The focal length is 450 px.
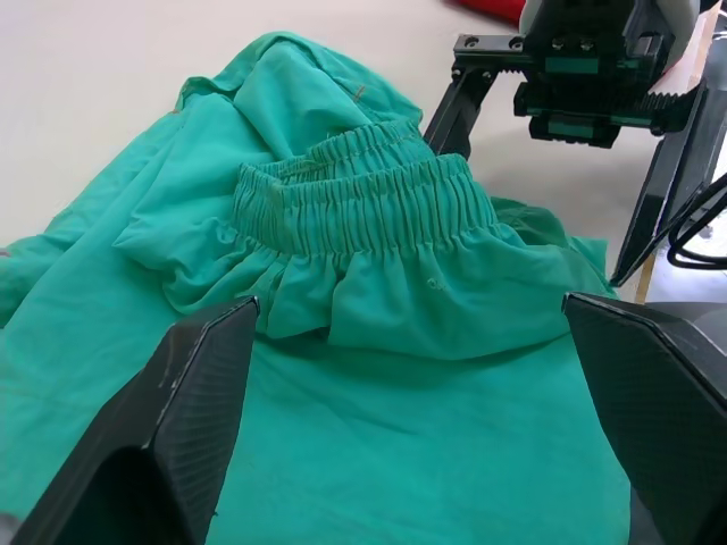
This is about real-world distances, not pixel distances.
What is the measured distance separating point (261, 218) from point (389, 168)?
0.055 m

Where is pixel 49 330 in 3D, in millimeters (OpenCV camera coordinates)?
(-123, 23, 173)

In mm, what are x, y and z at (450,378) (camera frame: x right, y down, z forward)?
(34, 42, 174)

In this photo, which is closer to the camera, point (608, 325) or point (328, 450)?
point (608, 325)

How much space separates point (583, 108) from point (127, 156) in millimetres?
220

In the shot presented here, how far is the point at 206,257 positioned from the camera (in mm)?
186

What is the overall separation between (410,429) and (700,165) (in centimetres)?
14.2

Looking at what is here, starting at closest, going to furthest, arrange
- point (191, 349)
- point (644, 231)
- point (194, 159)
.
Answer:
point (191, 349) < point (644, 231) < point (194, 159)

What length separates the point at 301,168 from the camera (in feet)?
0.604

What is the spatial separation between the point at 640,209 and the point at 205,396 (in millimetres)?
155

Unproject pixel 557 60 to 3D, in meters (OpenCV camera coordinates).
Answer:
(0.071, -0.078, 0.163)

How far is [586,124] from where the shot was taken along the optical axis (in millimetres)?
184

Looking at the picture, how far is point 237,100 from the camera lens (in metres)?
0.234

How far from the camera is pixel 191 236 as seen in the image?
18.3 centimetres

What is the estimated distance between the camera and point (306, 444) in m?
0.160

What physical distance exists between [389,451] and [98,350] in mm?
119

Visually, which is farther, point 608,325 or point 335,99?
point 335,99

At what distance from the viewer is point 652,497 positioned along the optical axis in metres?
0.070

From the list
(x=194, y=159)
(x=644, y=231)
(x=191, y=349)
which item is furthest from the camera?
(x=194, y=159)

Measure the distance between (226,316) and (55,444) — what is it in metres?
0.123

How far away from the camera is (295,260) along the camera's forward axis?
16.8cm

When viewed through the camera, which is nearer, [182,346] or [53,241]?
[182,346]

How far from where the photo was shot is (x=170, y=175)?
7.99 inches
